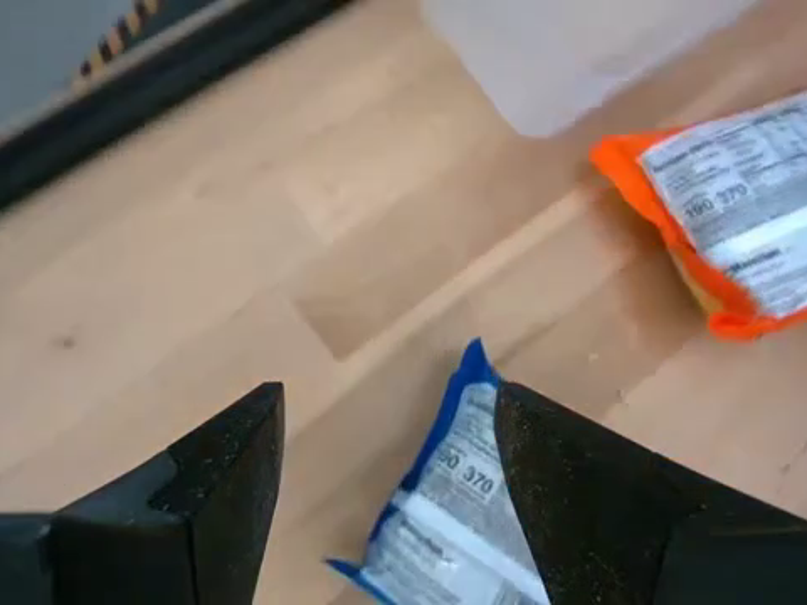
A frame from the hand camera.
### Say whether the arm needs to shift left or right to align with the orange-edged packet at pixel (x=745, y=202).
Right

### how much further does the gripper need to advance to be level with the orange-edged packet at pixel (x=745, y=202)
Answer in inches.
About 5.8 in

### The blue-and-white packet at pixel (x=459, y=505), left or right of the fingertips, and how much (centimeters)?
4.1 cm right

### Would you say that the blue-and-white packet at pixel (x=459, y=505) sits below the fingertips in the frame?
Yes

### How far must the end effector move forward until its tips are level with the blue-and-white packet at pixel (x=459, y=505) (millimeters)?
About 90 mm

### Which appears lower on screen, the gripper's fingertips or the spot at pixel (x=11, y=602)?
The spot at pixel (x=11, y=602)

